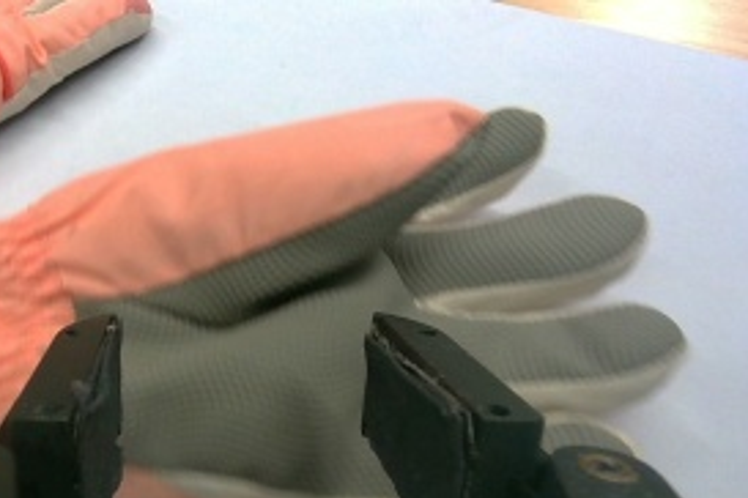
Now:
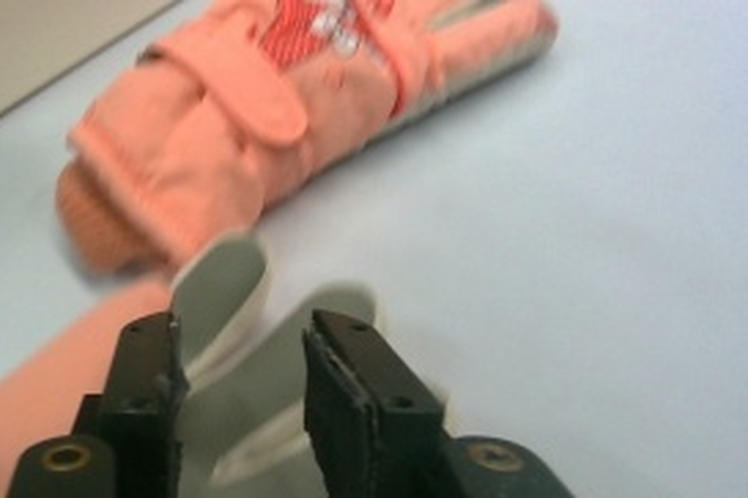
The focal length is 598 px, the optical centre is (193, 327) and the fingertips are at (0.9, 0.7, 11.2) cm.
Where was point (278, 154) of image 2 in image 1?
out of view
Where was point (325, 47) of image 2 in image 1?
out of view
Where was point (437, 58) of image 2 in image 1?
[34, 38]
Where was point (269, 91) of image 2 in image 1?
out of view
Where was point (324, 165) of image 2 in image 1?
out of view
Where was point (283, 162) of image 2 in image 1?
out of view
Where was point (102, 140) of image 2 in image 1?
out of view
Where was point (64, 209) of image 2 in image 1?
out of view
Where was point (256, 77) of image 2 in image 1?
out of view
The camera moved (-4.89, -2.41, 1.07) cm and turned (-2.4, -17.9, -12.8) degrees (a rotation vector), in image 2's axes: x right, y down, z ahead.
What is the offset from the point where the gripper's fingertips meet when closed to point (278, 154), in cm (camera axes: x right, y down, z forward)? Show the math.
Match in image 1: out of view, so can't triangulate
Depth: about 19.7 cm
Right of the camera = (x - centre x) * depth / focal length = (278 - 193) * 19.7 / 598 = 2.8 cm
Down from the camera = (y - centre y) * depth / focal length = (154 - 327) * 19.7 / 598 = -5.7 cm
Offset = (right, down, depth) - fingertips = (2.8, -5.7, 19.7) - (0.9, 0.7, 11.2) = (1.9, -6.4, 8.5) cm
Would closing now pinch that exact spot? no
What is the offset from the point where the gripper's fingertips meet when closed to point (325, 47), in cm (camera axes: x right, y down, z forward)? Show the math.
Match in image 1: out of view, so can't triangulate
Depth: about 19.7 cm
Right of the camera = (x - centre x) * depth / focal length = (325 - 193) * 19.7 / 598 = 4.3 cm
Down from the camera = (y - centre y) * depth / focal length = (47 - 327) * 19.7 / 598 = -9.2 cm
Offset = (right, down, depth) - fingertips = (4.3, -9.2, 19.7) - (0.9, 0.7, 11.2) = (3.4, -9.9, 8.5) cm
Would closing now pinch that exact spot? no
